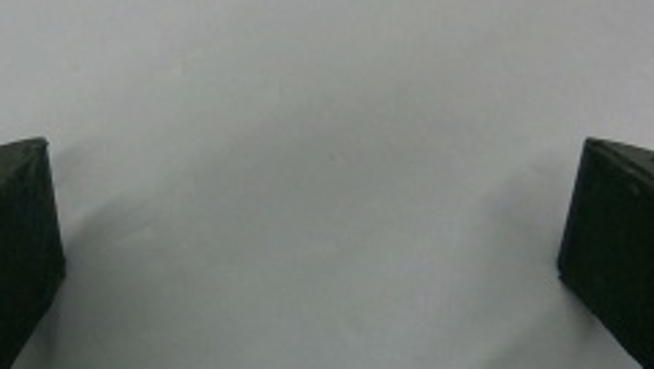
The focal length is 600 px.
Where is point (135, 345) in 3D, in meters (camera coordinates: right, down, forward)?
(-0.031, 0.026, 0.093)

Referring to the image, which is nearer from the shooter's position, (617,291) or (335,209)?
(617,291)

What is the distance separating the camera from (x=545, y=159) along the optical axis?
0.11m

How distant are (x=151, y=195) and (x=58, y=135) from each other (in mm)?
22

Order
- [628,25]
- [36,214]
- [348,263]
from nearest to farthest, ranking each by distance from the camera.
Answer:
[36,214] < [348,263] < [628,25]

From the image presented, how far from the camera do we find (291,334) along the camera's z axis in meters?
0.10

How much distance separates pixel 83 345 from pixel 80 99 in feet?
0.15

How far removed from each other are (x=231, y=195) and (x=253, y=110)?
1.8 centimetres

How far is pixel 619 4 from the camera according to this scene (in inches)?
5.16

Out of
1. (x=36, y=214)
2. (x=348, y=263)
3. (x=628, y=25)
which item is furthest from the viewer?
(x=628, y=25)

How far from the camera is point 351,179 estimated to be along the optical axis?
4.28 inches

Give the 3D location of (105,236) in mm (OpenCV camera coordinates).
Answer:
(-38, 9, 100)

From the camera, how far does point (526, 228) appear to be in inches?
4.25

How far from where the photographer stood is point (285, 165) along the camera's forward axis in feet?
0.36

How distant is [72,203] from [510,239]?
0.08m

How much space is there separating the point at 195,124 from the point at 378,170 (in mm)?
35

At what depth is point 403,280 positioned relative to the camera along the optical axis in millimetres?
102

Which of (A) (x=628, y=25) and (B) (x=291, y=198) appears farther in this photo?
(A) (x=628, y=25)

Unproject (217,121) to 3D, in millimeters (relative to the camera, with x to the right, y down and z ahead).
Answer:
(-21, -12, 111)

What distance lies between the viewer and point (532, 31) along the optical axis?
0.13 meters

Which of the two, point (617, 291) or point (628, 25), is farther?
point (628, 25)

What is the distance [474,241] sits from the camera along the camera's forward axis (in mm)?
106
